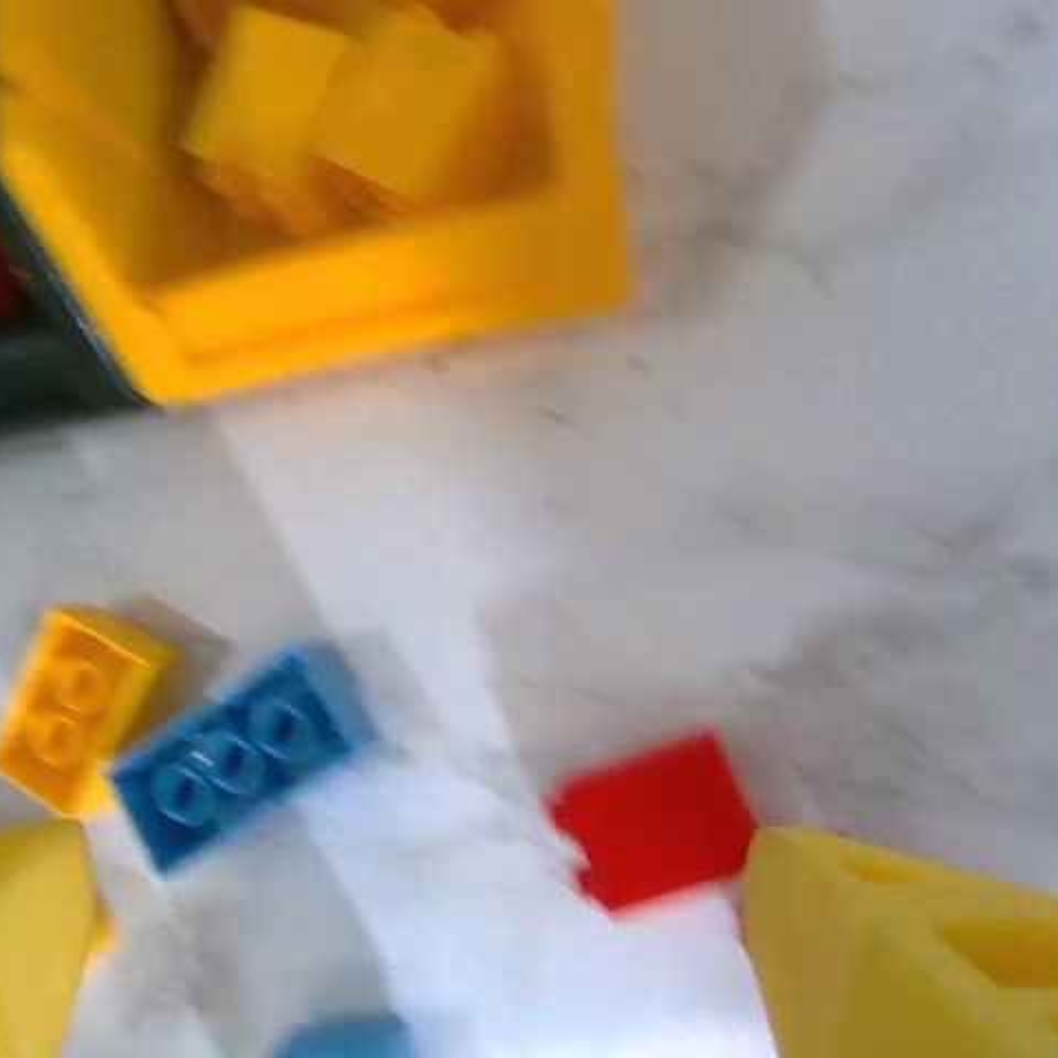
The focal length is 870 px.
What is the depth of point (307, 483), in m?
0.238
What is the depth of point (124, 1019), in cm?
24.1
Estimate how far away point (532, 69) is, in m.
0.200
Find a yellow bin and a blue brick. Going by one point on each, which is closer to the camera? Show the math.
Yellow bin: pixel (373, 289), depth ~ 19.4 cm
Blue brick: pixel (241, 757), depth ~ 21.6 cm
Depths: 19.4 < 21.6
Closer to the camera: yellow bin
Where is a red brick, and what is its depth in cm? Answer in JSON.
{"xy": [655, 823], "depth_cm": 19.3}
